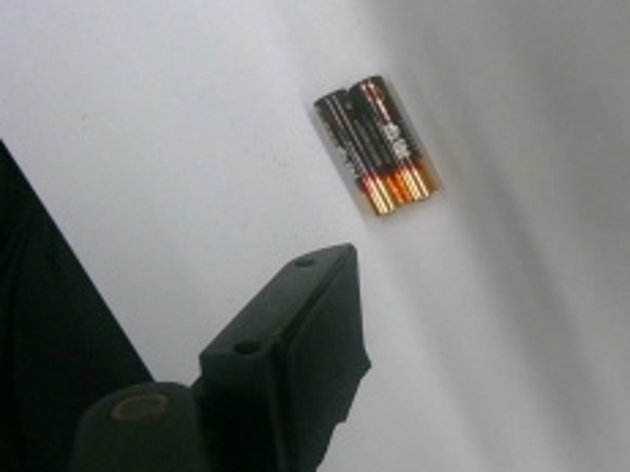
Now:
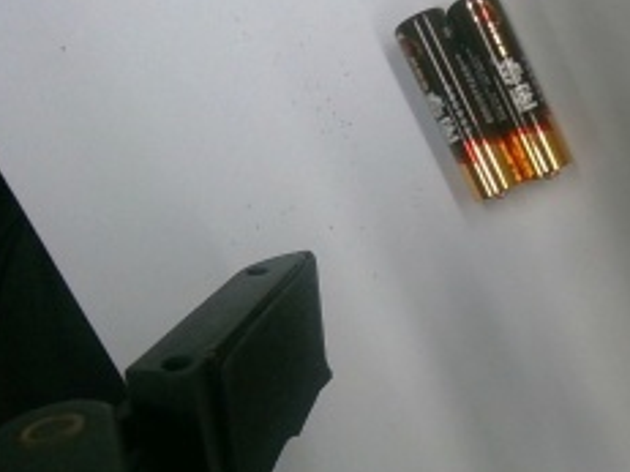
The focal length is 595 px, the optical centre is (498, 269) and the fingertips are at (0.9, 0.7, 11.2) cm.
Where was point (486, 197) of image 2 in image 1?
[380, 214]
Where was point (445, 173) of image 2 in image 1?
[353, 197]
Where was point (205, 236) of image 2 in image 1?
[187, 243]
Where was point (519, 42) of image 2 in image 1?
[398, 110]
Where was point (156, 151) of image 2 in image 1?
[150, 184]
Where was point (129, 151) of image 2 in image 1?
[131, 184]
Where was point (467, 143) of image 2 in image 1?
[365, 179]
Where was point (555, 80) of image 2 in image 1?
[427, 132]
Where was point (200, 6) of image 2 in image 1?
[178, 86]
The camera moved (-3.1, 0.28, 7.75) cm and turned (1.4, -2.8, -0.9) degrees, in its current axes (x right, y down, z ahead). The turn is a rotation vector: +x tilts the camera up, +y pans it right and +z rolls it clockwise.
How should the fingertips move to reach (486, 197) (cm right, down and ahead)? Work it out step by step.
Match in image 1: (380, 214)
Lens distortion: small
With the camera's turn undone = (380, 214) rotated by (-1.4, 2.8, 0.9) degrees = (411, 227)
Parallax in x = 411 - 486 = -75 px
Pixels from centre = 411 - 498 = -87 px
Depth = (focal length × move right - pixels from centre × move ahead) / parallax = (595 × (-3.1) - (-87) × 7.75) / (-75) = (-1844.5 - (-674.25)) / (-75) = -1170.25 / (-75) = 15.6 cm
Right of the camera = (x - centre x) × depth / focal length = (486 - 498) × 15.6 / 595 = -0.3 cm
Down from the camera = (y - centre y) × depth / focal length = (197 - 269) × 15.6 / 595 = -1.9 cm
Offset = (right, down, depth) - fingertips = (-0.3, -1.9, 15.6) - (0.9, 0.7, 11.2) = (-1.2, -2.6, 4.4) cm
Between the fingers? no
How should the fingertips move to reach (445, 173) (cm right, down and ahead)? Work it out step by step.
Match in image 1: (353, 197)
Lens distortion: small
With the camera's turn undone = (353, 197) rotated by (-1.4, 2.8, 0.9) degrees = (385, 210)
Parallax in x = 385 - 445 = -60 px
Pixels from centre = 385 - 498 = -113 px
Depth = (focal length × move right - pixels from centre × move ahead) / parallax = (595 × (-3.1) - (-113) × 7.75) / (-60) = (-1844.5 - (-875.75)) / (-60) = -968.75 / (-60) = 16.1 cm
Right of the camera = (x - centre x) × depth / focal length = (445 - 498) × 16.1 / 595 = -1.4 cm
Down from the camera = (y - centre y) × depth / focal length = (173 - 269) × 16.1 / 595 = -2.6 cm
Offset = (right, down, depth) - fingertips = (-1.4, -2.6, 16.1) - (0.9, 0.7, 11.2) = (-2.3, -3.3, 4.9) cm
Between the fingers? no
